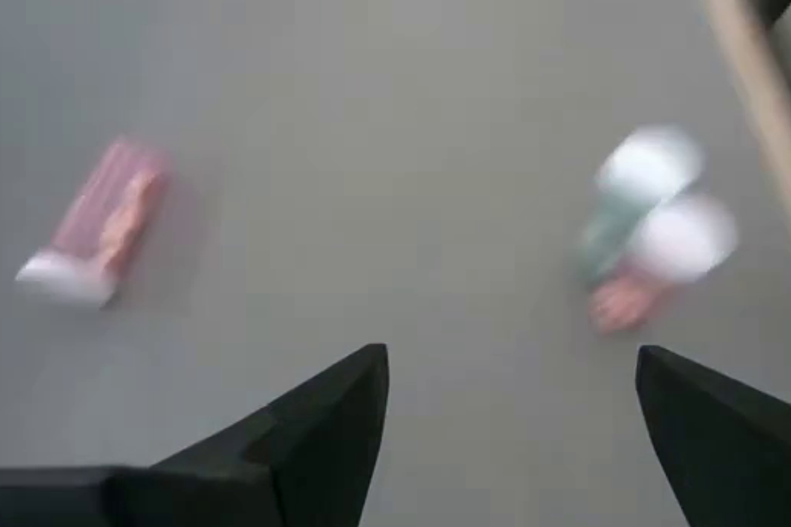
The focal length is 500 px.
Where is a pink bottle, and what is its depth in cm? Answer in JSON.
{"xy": [74, 269], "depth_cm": 17.8}
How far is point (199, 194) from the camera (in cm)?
20.9
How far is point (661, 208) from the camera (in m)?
0.15
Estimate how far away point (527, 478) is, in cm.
17.6
